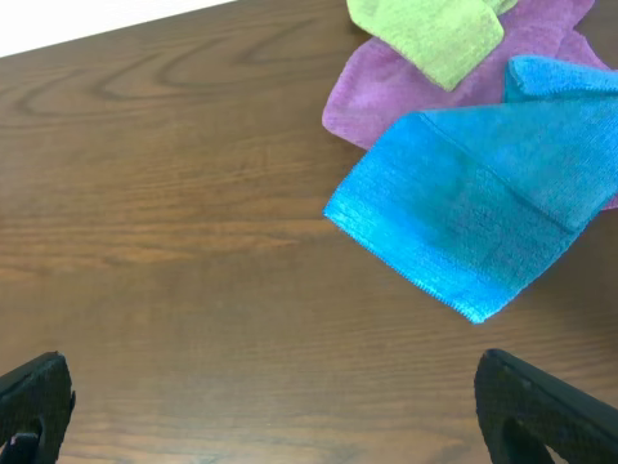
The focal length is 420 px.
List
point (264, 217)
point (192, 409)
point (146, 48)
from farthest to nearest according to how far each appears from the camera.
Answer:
point (146, 48) → point (264, 217) → point (192, 409)

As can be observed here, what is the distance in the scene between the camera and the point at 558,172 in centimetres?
36.4

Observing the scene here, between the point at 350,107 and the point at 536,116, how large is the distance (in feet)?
0.538

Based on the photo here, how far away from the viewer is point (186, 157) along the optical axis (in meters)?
0.453

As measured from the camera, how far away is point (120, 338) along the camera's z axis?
0.385 m

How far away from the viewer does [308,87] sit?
468mm

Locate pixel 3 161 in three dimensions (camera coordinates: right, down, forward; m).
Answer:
(-0.385, -0.088, 0.486)

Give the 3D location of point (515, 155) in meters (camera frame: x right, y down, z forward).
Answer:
(0.174, -0.065, 0.373)

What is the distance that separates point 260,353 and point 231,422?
0.061 m

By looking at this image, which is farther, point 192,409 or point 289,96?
point 289,96

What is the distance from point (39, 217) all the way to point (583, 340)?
1.769 feet

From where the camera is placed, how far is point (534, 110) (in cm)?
37.9

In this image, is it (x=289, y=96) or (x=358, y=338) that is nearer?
(x=358, y=338)

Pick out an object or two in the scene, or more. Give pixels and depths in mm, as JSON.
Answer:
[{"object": "blue cloth", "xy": [488, 193], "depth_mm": 373}]

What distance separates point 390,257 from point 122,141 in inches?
13.07

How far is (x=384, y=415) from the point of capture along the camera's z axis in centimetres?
33.8

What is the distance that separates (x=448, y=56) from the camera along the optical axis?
407 mm

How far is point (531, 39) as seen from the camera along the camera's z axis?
0.419 metres
